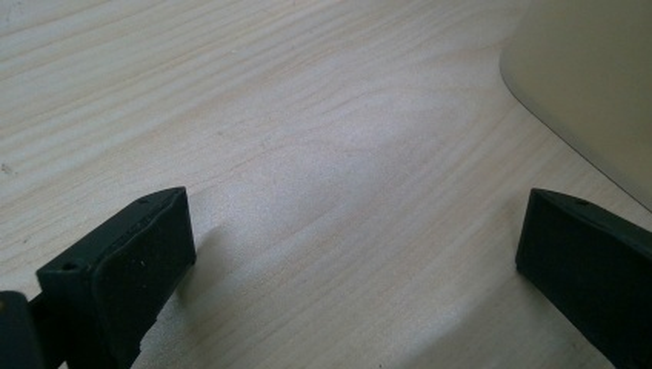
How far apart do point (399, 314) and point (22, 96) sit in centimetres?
15.6

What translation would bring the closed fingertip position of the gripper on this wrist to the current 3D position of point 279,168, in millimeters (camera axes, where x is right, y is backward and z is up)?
(-26, -2, 13)

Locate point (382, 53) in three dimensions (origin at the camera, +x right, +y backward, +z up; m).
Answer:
(0.023, -0.139, 0.055)

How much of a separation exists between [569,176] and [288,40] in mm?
120

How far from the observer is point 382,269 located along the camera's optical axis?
0.333 ft

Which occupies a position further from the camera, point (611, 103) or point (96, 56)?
point (96, 56)

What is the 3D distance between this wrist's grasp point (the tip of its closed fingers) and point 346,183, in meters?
0.008

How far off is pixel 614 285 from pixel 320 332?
0.068 meters

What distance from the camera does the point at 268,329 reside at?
94 mm

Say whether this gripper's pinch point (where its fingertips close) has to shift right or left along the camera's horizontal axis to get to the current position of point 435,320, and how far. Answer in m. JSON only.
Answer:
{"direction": "right", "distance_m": 0.022}

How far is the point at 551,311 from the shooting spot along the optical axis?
0.098 m

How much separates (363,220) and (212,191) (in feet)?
0.166

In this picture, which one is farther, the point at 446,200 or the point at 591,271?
the point at 446,200

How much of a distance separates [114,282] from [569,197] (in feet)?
0.326

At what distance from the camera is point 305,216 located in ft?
0.355

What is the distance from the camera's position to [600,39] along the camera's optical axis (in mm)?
96

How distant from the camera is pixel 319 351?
9.2cm

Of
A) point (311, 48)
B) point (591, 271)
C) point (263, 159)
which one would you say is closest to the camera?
point (591, 271)

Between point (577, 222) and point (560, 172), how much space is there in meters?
0.057

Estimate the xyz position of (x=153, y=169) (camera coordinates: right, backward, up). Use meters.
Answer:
(-0.059, -0.114, 0.005)

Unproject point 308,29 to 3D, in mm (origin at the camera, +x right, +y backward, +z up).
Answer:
(-8, -144, 67)

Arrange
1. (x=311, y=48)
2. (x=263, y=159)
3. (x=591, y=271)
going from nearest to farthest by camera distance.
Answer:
1. (x=591, y=271)
2. (x=263, y=159)
3. (x=311, y=48)

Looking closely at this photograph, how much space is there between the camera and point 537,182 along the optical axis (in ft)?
0.380

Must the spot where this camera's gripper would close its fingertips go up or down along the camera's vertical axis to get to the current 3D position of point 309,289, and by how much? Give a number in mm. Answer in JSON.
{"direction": "down", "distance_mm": 24}

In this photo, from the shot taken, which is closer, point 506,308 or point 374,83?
point 506,308

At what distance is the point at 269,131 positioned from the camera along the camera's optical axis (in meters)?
0.121

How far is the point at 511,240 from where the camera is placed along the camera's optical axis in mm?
107
